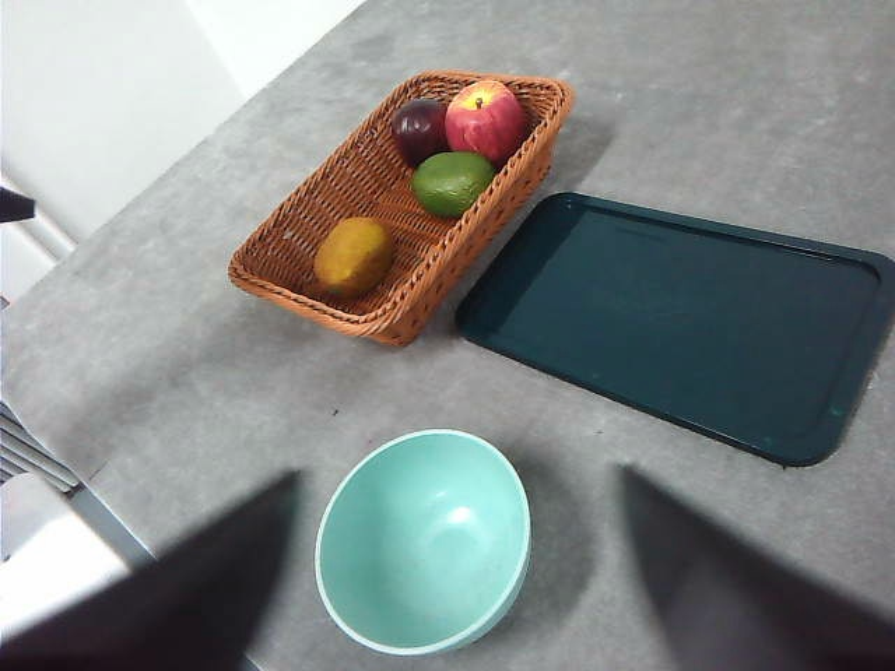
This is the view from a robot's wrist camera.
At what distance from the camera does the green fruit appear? The green fruit sits 51.0 cm from the camera.
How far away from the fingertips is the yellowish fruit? Right now, the yellowish fruit is 39.3 cm from the gripper tips.
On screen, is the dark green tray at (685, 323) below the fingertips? No.
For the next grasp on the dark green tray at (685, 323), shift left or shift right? To center on the dark green tray, the arm must translate right.
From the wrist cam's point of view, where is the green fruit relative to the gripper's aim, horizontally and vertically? Getting the TCP in line with the green fruit takes 0.7 cm to the left and 0.3 cm up.
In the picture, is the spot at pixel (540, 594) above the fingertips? No.
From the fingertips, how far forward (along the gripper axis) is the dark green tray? Looking down the gripper's axis, the fingertips are behind the dark green tray by 29.3 cm.
